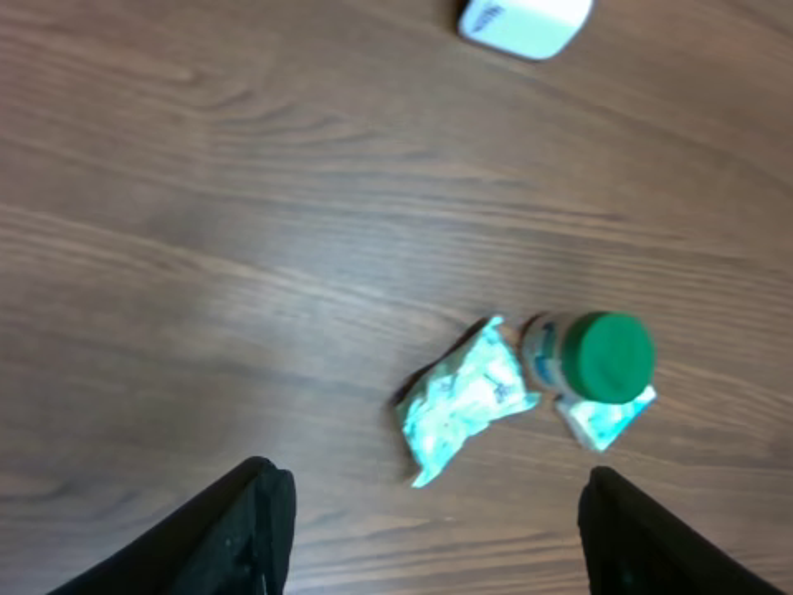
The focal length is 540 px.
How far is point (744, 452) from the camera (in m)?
0.53
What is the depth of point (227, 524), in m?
0.07
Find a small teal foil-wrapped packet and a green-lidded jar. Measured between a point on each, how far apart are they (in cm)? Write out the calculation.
Small teal foil-wrapped packet: at (468, 394), depth ≈ 40.0 cm
Green-lidded jar: at (588, 354), depth ≈ 37.0 cm
Offset in the image plane ≈ 8.7 cm
Depth offset = 40.0 - 37.0 = 3.0 cm
Total distance = √(offset in the image plane² + depth offset²) = √(8.7² + 3.0²) = 9.2 cm
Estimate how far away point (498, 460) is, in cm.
43.8
